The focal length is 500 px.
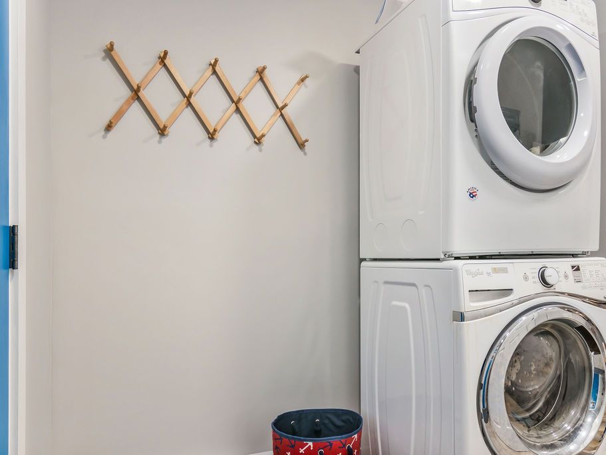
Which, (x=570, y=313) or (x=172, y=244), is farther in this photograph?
(x=172, y=244)

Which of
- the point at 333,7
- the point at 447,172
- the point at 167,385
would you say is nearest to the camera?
the point at 447,172

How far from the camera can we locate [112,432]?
68.2 inches

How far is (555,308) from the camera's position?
1.46m

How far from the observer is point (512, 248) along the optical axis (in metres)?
1.53

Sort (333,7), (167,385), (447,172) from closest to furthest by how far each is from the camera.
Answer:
(447,172) < (167,385) < (333,7)

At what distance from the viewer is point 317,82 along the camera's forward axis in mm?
2101

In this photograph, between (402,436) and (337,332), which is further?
(337,332)

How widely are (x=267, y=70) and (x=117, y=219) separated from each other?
32.4 inches

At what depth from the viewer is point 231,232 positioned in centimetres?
192

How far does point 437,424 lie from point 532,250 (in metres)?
0.61

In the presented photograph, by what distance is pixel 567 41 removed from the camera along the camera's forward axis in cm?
160

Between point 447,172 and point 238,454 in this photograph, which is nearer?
point 447,172

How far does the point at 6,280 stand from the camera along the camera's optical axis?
3.35 feet

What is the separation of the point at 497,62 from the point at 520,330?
0.78 metres

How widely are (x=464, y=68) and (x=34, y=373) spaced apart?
1.46 metres

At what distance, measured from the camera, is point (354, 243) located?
2.13 meters

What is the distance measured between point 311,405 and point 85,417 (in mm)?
843

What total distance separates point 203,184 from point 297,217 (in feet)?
1.32

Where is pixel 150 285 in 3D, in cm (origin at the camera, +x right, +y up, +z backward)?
(-55, -21, -180)

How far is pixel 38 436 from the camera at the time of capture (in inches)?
53.7

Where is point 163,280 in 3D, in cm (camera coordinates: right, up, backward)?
(-51, -19, -182)

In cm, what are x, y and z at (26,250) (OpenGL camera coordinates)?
(-66, -6, -119)
